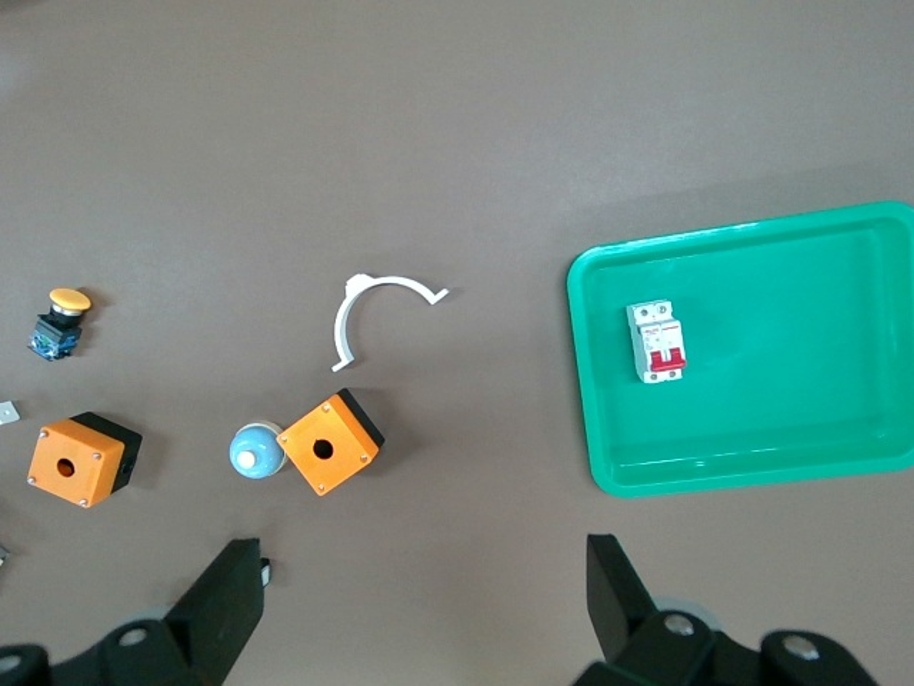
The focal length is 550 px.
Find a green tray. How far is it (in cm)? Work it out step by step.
Pixel: (794, 306)
Edge pixels: (737, 224), (766, 482)
Span in pixels = √((766 - 737)² + (482 - 224)²) = 260 px
Physical span ≈ 26.2 cm
Distance = focal length × physical span / span in pixels = 550 × 26.2 / 260 = 55.4 cm
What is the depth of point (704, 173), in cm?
54.3
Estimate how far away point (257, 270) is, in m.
0.61
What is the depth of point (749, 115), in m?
0.53
